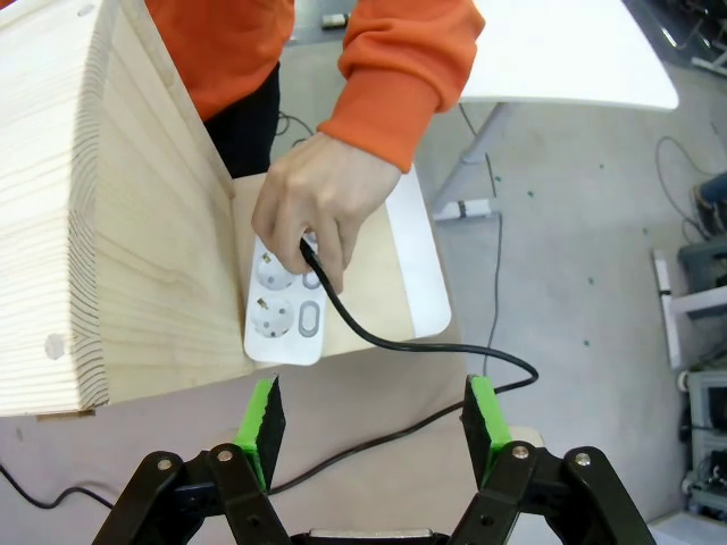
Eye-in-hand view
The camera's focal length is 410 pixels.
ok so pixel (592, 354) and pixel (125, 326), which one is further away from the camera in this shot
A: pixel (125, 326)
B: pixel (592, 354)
B
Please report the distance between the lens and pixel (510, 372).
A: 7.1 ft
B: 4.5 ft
B
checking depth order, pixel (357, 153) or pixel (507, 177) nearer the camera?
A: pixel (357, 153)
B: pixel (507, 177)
A
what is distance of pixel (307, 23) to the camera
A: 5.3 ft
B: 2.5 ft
A
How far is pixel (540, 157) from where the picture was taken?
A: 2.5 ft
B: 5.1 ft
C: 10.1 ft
B
